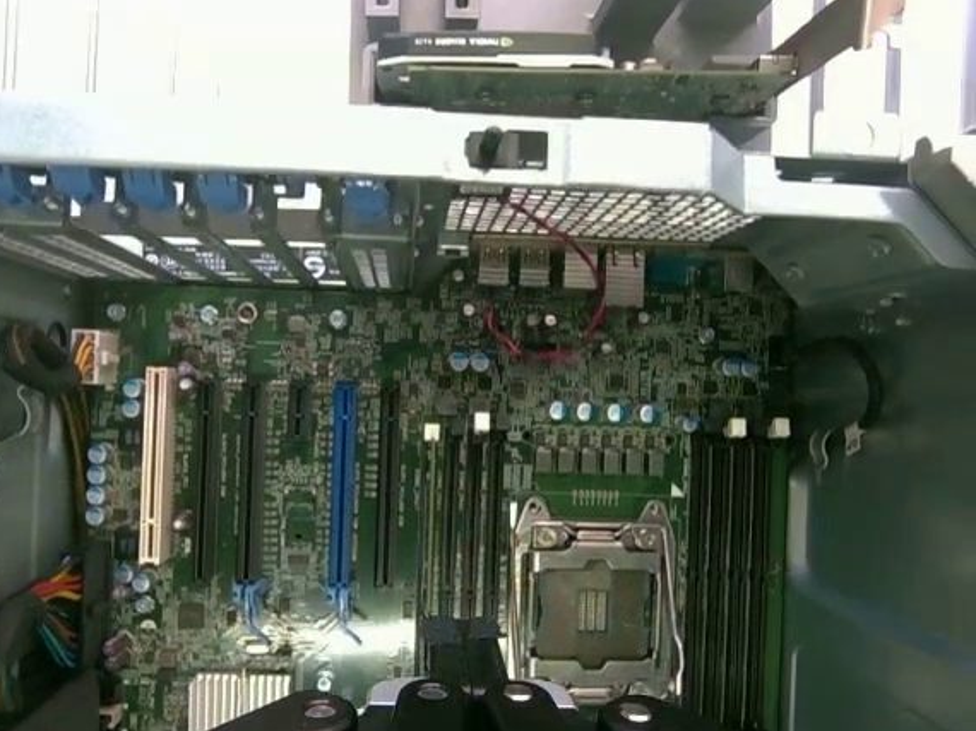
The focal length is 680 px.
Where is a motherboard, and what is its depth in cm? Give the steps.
Position in the image: (327, 469)
Edges: (88, 524), (698, 486)
Size in the image = sqrt((698 - 88)**2 + (524 - 486)**2) = 611 px
True size ~ 27.8 cm
Depth = focal length * true size / size in the image = 680 * 27.8 / 611 = 30.9 cm
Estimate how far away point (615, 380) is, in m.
0.314
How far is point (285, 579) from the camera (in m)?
0.308
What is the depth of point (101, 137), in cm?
15.7
